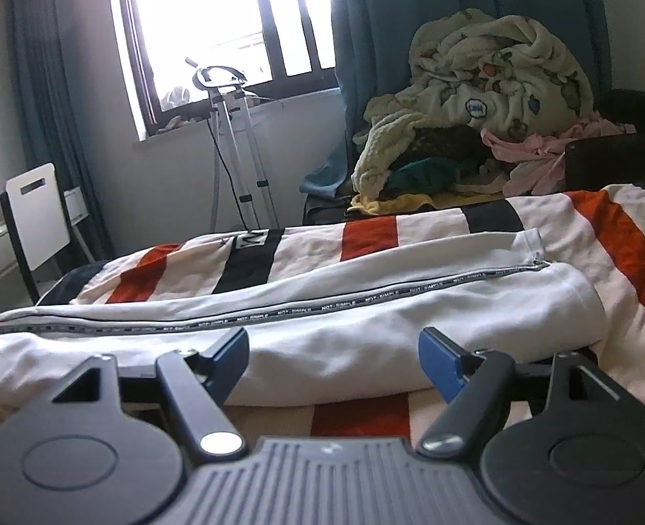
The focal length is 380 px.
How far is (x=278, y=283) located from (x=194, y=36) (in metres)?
1.720

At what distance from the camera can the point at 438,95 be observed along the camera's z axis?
4.221ft

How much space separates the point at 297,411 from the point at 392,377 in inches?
3.79

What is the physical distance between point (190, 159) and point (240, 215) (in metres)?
0.464

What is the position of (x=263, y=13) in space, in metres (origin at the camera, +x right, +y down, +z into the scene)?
(-0.300, -1.205, 1.551)

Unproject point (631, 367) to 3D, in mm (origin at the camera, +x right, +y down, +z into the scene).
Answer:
(306, 109, 276)

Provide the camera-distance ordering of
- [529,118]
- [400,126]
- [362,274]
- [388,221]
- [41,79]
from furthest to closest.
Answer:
1. [41,79]
2. [400,126]
3. [529,118]
4. [388,221]
5. [362,274]

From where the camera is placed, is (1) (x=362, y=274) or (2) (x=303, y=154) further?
(2) (x=303, y=154)

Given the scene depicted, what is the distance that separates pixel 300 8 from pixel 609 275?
68.29 inches

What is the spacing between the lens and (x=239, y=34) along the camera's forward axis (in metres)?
1.624

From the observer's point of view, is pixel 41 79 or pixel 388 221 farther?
pixel 41 79

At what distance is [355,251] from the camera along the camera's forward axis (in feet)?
1.940

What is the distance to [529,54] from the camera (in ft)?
3.296

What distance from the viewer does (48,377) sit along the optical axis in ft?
1.122

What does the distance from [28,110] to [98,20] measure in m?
0.624

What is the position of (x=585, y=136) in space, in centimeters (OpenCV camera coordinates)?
(91.7, -43.2, 104.4)

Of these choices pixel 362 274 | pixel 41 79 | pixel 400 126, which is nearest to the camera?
pixel 362 274

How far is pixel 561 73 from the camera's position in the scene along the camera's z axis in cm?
100.7

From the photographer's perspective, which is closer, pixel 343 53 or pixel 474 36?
pixel 474 36

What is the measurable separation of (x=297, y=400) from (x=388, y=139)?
1.102 metres

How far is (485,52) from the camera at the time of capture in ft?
3.704

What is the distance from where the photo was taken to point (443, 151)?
1205mm

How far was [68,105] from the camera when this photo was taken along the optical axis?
1.582 meters
